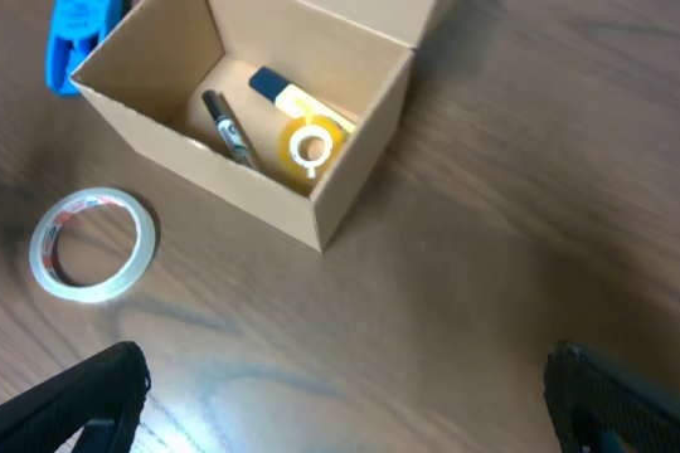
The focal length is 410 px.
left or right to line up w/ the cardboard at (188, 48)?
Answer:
left
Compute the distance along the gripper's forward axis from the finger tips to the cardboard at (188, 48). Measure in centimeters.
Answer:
30.9 cm
